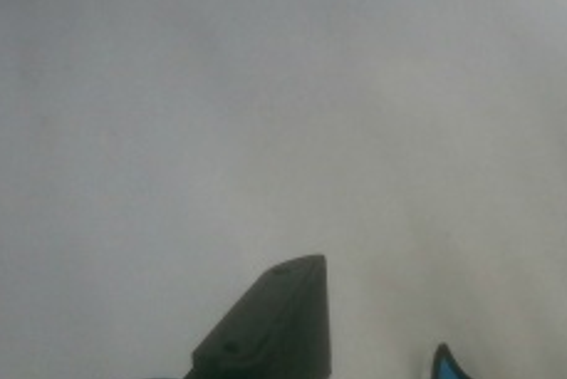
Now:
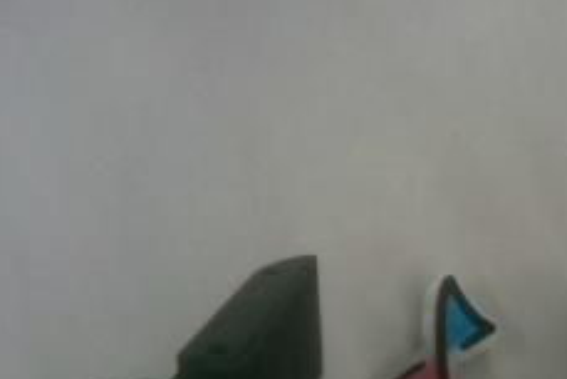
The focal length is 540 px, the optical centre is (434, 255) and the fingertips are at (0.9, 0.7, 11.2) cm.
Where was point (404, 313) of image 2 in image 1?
[406, 371]
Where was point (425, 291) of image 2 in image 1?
[424, 354]
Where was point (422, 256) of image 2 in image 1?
[419, 329]
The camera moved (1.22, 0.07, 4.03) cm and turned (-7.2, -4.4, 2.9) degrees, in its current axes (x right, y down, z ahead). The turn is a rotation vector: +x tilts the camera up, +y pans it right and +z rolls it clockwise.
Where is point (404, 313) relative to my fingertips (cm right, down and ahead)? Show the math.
Match in image 1: (406, 371)
Lens distortion: small
Corrected for the turn = (406, 371) rotated by (7.2, 4.4, -2.9) degrees = (452, 302)
Parallax in x = 452 - 404 = 48 px
Pixels from centre = 452 - 434 = 18 px
Depth = (focal length * move right - pixels from centre * move ahead) / parallax = (540 * 1.22 - 18 * 4.03) / 48 = (658.8 - 72.54) / 48 = 586.26 / 48 = 12.2 cm
Right of the camera = (x - centre x) * depth / focal length = (404 - 434) * 12.2 / 540 = -0.7 cm
Down from the camera = (y - centre y) * depth / focal length = (313 - 255) * 12.2 / 540 = 1.3 cm
From the fingertips = (right, down, depth) - fingertips = (-0.7, 1.3, 12.2) - (0.9, 0.7, 11.2) = (-1.6, 0.6, 1.0) cm
Between the fingers? maybe
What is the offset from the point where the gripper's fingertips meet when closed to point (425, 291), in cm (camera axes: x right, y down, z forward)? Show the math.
Match in image 1: (424, 354)
Lens distortion: small
Corrected for the turn = (424, 354) rotated by (7.2, 4.4, -2.9) degrees = (469, 285)
Parallax in x = 469 - 425 = 44 px
Pixels from centre = 469 - 434 = 35 px
Depth = (focal length * move right - pixels from centre * move ahead) / parallax = (540 * 1.22 - 35 * 4.03) / 44 = (658.8 - 141.05) / 44 = 517.75 / 44 = 11.8 cm
Right of the camera = (x - centre x) * depth / focal length = (425 - 434) * 11.8 / 540 = -0.2 cm
Down from the camera = (y - centre y) * depth / focal length = (291 - 255) * 11.8 / 540 = 0.8 cm
From the fingertips = (right, down, depth) - fingertips = (-0.2, 0.8, 11.8) - (0.9, 0.7, 11.2) = (-1.1, 0.1, 0.6) cm
Between the fingers? yes
